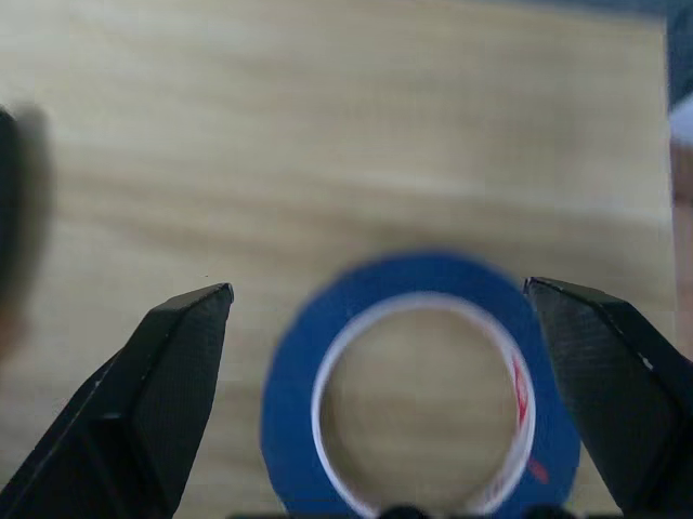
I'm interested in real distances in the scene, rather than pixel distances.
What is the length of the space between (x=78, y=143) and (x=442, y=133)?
15.6 cm

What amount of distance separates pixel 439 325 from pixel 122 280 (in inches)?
4.94

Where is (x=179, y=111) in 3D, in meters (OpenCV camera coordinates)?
(-0.070, -0.065, 0.184)

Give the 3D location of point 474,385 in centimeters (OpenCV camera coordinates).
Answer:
(5.2, 4.9, 16.6)

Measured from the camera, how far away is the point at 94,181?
0.574 ft

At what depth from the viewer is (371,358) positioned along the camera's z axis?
164mm

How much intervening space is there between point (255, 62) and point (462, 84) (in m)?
0.10

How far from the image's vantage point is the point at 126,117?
18.2cm

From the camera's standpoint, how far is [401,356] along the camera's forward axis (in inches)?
6.51

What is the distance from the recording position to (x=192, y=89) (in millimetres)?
187

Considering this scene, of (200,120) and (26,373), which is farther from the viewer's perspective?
(200,120)

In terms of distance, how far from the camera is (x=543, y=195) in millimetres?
183

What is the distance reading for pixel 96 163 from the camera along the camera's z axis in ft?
0.58

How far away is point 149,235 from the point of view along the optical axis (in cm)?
17.2

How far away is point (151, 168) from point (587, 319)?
167mm

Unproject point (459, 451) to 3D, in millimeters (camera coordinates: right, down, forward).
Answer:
(45, 72, 160)

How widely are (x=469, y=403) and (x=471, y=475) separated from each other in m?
0.03

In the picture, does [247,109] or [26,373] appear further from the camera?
[247,109]

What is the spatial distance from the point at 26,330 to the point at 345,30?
0.18 metres

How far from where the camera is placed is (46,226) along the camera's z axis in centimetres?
16.8
